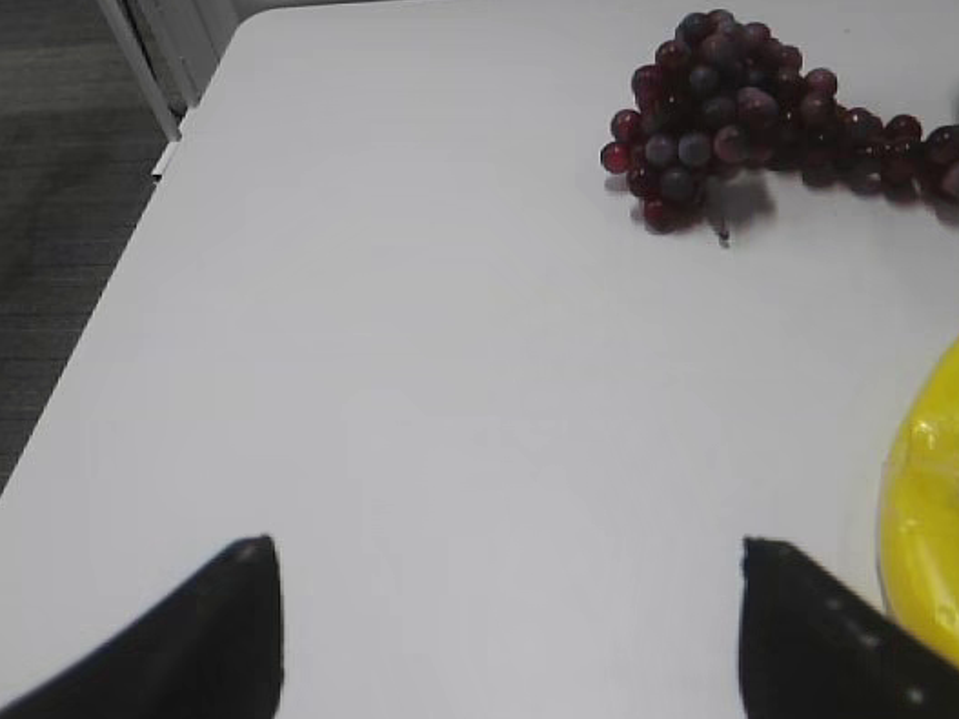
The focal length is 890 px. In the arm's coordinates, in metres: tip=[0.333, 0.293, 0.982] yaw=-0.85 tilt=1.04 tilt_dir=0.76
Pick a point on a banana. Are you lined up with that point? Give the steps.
Banana: at (947, 510)
Spot straight below the gripper: below the image
Error right in the image ≈ 0.148 m
Error up in the image ≈ 0.107 m
Image right, in the arm's axes = (cos(yaw), sin(yaw)) = (cos(-0.85), sin(-0.85)) = (0.660, -0.751)
Image up, in the arm's axes = (-sin(yaw), cos(yaw)) = (0.751, 0.660)
Move = error right * image right + error up * image up = 0.148 * (0.660, -0.751) + 0.107 * (0.751, 0.660) = (0.178, -0.041) m
Goal = tip + move = (0.333, 0.293) + (0.178, -0.041) = (0.511, 0.252) m
Distance to move = sqrt(0.178^2 + (-0.041)^2) = 0.183 m
Lined up (within 0.02 m)? 0.183 >= 0.02, so no
